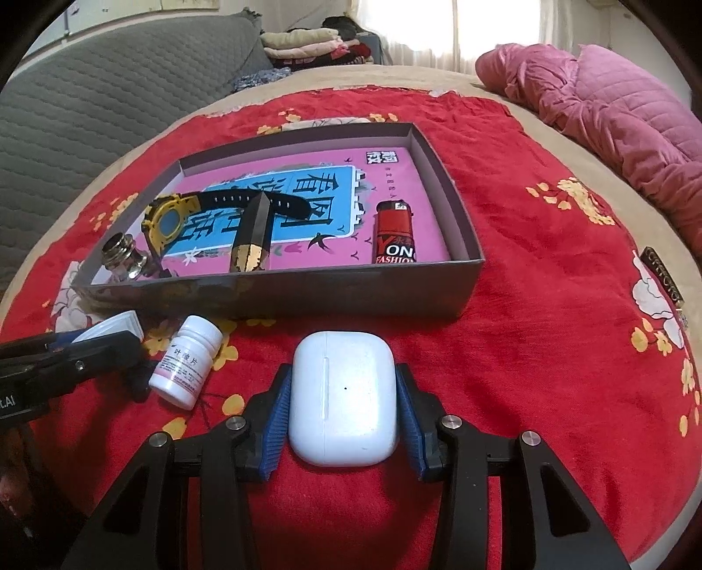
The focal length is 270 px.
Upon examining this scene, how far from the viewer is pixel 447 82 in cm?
71.4

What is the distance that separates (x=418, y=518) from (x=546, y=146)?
1.817 ft

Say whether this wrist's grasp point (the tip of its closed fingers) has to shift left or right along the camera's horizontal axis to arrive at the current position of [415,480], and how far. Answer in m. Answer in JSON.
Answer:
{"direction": "right", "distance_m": 0.027}

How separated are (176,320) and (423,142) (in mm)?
247

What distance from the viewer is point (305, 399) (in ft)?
0.321

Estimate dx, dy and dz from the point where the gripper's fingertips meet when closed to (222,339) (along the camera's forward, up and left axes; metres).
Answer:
(0.014, 0.014, 0.072)

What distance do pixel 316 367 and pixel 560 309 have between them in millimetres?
139

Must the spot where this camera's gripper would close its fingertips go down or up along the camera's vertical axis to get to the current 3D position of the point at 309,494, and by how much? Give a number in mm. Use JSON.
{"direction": "down", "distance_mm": 42}

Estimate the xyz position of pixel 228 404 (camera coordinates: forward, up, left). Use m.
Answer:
(0.117, -0.050, 0.057)

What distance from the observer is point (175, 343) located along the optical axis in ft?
0.388

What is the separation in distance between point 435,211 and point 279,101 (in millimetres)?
516

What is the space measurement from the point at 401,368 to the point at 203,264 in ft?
0.484

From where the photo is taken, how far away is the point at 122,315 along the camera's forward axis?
0.368 feet

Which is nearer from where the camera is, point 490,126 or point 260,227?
point 260,227

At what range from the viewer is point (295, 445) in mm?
92

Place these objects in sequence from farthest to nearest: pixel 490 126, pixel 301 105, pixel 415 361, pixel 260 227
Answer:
pixel 301 105
pixel 490 126
pixel 260 227
pixel 415 361

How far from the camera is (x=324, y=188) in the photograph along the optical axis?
8.39 inches

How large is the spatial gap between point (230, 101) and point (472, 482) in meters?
1.072

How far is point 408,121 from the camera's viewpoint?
0.346 meters

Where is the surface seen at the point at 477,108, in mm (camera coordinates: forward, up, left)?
(382, 372, -255)

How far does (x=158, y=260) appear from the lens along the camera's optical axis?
0.586 ft

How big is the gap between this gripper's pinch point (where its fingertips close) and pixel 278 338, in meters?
0.042

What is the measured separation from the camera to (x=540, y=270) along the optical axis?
5.90 inches

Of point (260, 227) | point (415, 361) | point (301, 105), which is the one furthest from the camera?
point (301, 105)

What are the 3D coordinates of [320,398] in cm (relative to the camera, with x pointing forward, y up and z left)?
(9.7, -3.7, 0.9)

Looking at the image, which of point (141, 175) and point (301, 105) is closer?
point (141, 175)

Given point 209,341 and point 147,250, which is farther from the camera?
point 147,250
